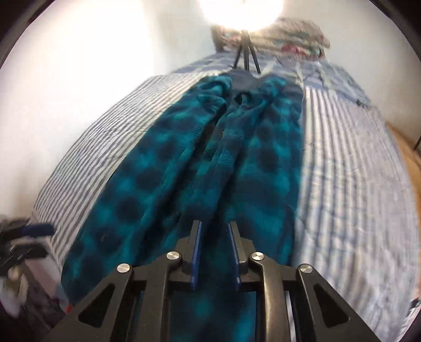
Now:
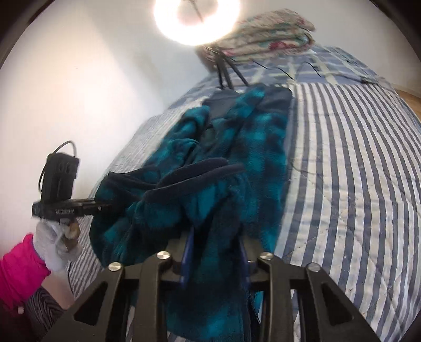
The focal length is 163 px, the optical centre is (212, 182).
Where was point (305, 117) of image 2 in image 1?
[311, 112]
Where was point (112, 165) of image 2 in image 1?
[111, 111]
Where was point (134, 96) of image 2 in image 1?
[147, 52]
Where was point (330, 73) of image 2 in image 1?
[332, 88]
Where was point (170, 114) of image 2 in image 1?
[182, 77]
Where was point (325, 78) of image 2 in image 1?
[328, 90]
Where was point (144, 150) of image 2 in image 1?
[153, 101]
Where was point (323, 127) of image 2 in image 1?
[324, 123]
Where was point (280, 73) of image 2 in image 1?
[291, 72]
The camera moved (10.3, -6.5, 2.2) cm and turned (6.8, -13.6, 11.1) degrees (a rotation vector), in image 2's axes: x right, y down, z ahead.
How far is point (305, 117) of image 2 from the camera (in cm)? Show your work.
Match in image 1: (311, 112)
Lens distortion: too large to triangulate
Depth ≈ 25.9 cm
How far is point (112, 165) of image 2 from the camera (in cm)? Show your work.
Match in image 1: (111, 111)
Lens distortion: too large to triangulate
Depth ≈ 55.0 cm
